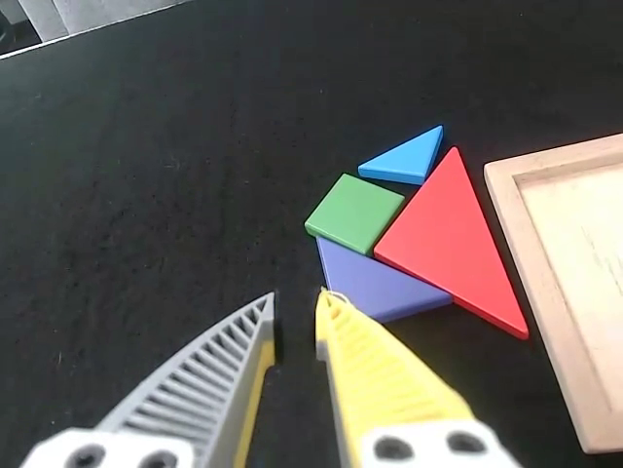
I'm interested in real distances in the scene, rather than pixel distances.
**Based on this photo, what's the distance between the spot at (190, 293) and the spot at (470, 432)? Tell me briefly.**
Just about 16.8 centimeters.

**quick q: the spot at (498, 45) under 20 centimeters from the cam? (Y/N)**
N

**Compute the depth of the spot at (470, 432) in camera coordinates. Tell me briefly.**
Around 7.7 centimeters.

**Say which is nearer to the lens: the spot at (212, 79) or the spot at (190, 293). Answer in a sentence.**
It's the spot at (190, 293).

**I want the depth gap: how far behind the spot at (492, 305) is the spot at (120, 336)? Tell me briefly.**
Just about 4.9 centimeters.

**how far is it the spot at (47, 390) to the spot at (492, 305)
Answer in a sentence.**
They're about 20.6 centimeters apart.

